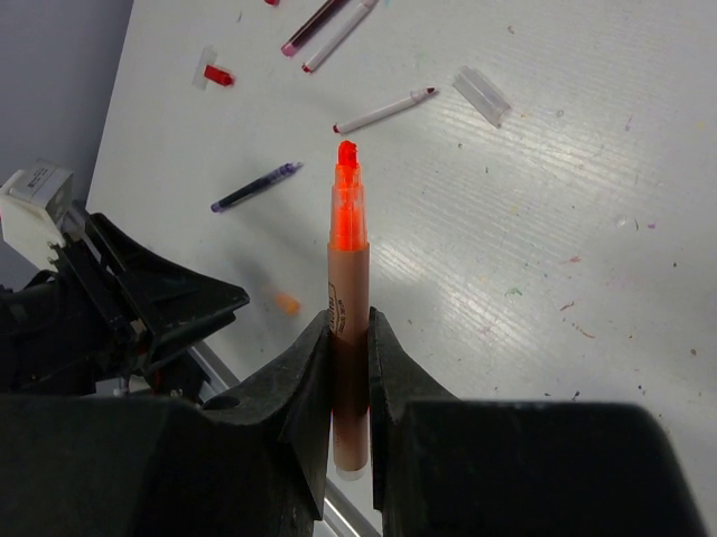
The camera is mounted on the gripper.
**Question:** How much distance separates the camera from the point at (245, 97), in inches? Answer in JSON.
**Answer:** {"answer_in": 16.5}

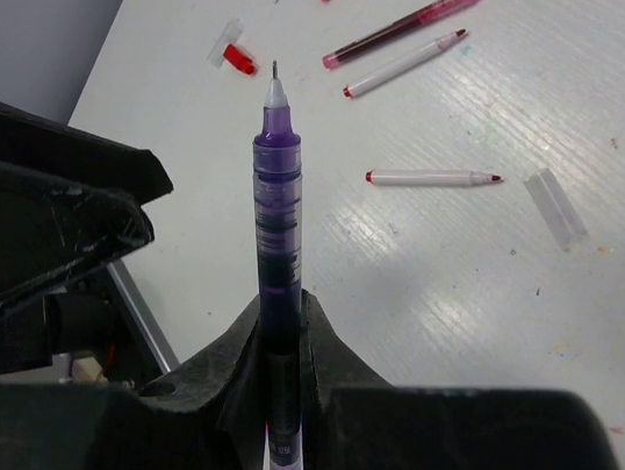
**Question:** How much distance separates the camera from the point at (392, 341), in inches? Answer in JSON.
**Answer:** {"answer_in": 12.1}

